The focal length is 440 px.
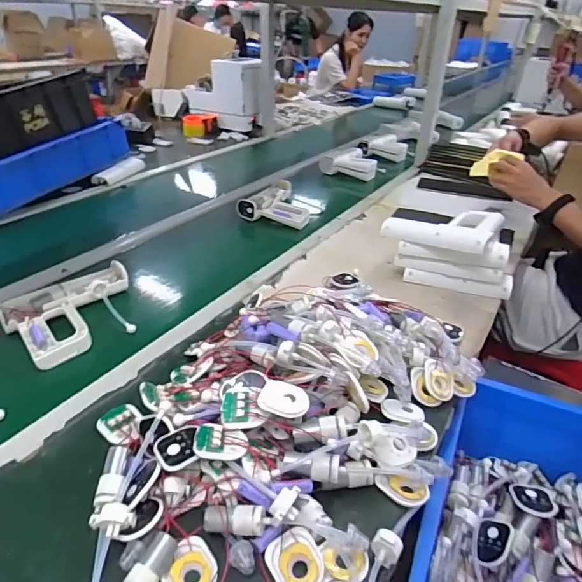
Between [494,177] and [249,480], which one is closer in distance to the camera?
[249,480]

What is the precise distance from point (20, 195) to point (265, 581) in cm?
111.3

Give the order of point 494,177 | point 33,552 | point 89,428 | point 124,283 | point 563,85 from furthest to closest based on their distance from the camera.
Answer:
point 563,85 > point 494,177 > point 124,283 > point 89,428 > point 33,552

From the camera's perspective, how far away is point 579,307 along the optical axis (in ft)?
3.478

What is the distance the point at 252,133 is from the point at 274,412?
5.293 feet

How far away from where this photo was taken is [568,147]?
1.330 meters

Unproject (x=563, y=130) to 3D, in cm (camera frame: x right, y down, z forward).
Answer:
(74.4, -44.0, 120.7)

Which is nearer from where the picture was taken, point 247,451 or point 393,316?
point 247,451

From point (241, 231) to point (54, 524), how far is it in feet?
2.778

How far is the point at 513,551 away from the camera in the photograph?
543mm

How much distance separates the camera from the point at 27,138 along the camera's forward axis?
3.844 ft

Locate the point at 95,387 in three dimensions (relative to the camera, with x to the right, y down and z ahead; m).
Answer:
(-0.270, 0.133, 0.610)

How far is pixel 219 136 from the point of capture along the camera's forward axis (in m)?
1.883

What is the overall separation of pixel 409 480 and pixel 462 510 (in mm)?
148

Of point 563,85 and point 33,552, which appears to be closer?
point 33,552

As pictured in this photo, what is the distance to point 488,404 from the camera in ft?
2.588

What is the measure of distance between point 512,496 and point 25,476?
1.996ft

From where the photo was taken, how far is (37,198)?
119.0 cm

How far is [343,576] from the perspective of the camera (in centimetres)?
42.2

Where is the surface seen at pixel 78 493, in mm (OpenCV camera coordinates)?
(-232, 221, 481)

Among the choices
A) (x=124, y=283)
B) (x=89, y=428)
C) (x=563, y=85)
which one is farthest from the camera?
(x=563, y=85)

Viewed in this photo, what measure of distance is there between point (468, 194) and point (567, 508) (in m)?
0.884

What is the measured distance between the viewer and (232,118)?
1.893 metres
